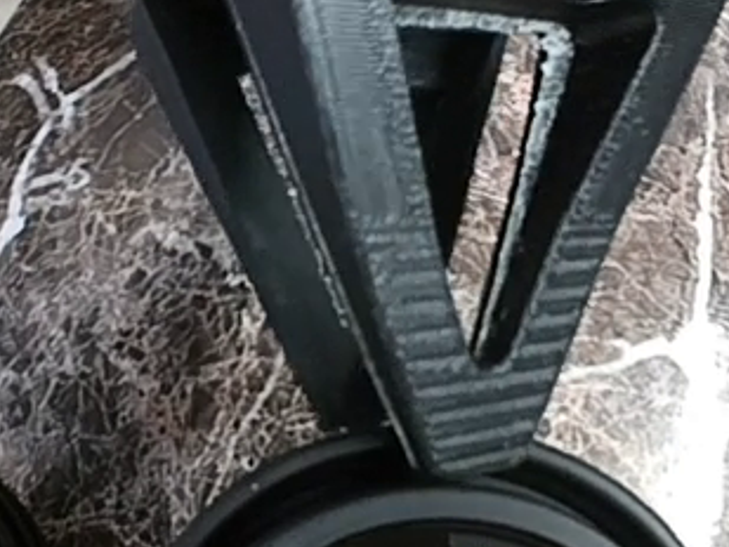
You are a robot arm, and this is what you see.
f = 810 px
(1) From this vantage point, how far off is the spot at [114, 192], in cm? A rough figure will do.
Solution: about 25 centimetres
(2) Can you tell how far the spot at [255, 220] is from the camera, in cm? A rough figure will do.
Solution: about 12 centimetres
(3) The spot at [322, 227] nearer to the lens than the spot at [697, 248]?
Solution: yes
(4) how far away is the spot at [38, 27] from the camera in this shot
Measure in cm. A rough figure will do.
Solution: about 27 centimetres
